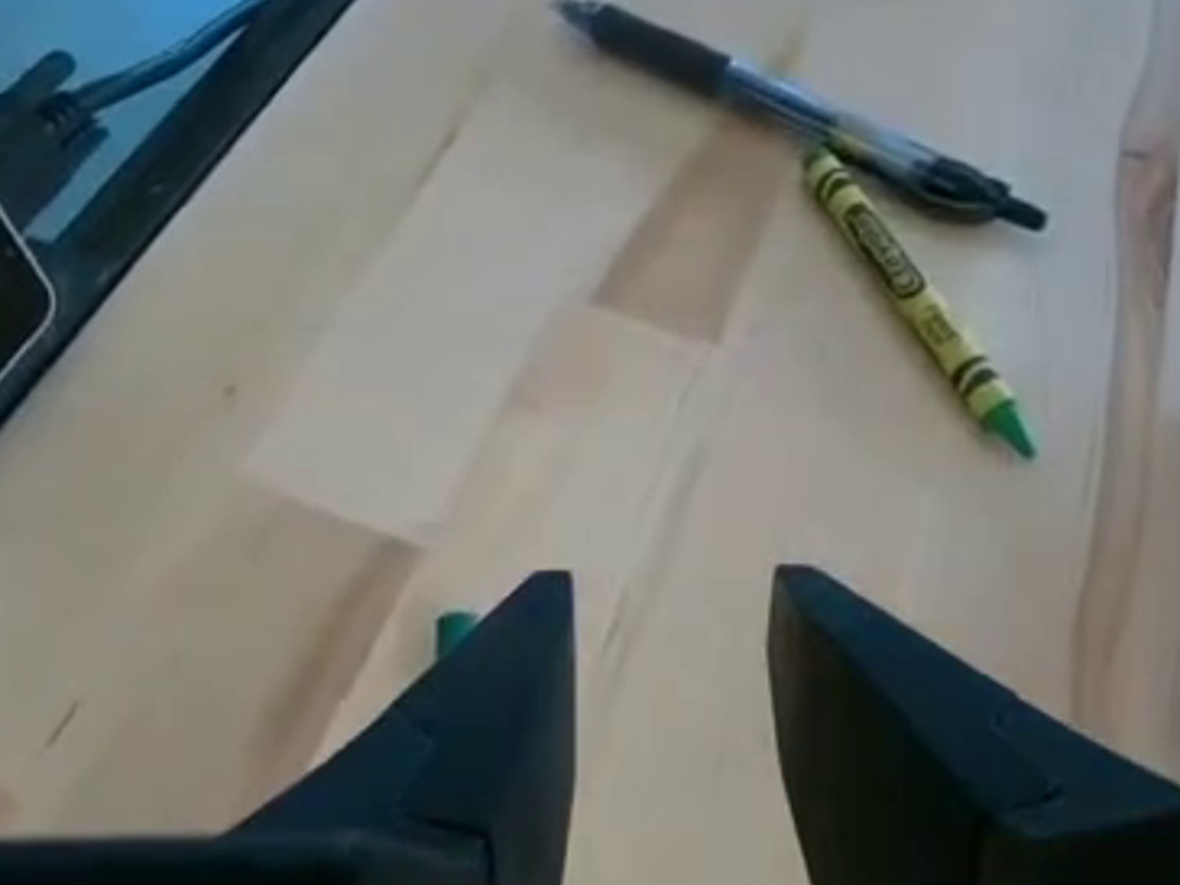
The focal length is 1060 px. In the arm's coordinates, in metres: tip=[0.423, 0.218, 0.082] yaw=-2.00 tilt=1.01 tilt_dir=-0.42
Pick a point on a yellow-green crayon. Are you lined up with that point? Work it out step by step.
Yellow-green crayon: pixel (932, 299)
Spot straight below the gripper: (634, 840)
Gap right in the image ≈ 0.068 m
Gap up in the image ≈ 0.113 m
Image right, in the arm's axes = (cos(yaw), sin(yaw)) = (cos(-2.00), sin(-2.00)) = (-0.416, -0.909)
Image up, in the arm's axes = (-sin(yaw), cos(yaw)) = (0.909, -0.416)
Move = gap right × image right + gap up × image up = 0.068 × (-0.416, -0.909) + 0.113 × (0.909, -0.416) = (0.074, -0.109) m
Goal = tip + move = (0.423, 0.218) + (0.074, -0.109) = (0.497, 0.109) m
Distance to move = √(0.074² + (-0.109)²) = 0.132 m
Lined up (within 0.02 m)? 0.132 ≥ 0.02, so no
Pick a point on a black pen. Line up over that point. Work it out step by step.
Black pen: pixel (789, 102)
Spot straight below the gripper: (634, 840)
Gap right in the image ≈ 0.045 m
Gap up in the image ≈ 0.177 m
Image right, in the arm's axes = (cos(yaw), sin(yaw)) = (cos(-2.00), sin(-2.00)) = (-0.416, -0.909)
Image up, in the arm's axes = (-sin(yaw), cos(yaw)) = (0.909, -0.416)
Move = gap right × image right + gap up × image up = 0.045 × (-0.416, -0.909) + 0.177 × (0.909, -0.416) = (0.142, -0.115) m
Goal = tip + move = (0.423, 0.218) + (0.142, -0.115) = (0.565, 0.103) m
Distance to move = √(0.142² + (-0.115)²) = 0.183 m
Lined up to begin with (within 0.02 m)? 0.183 ≥ 0.02, so no
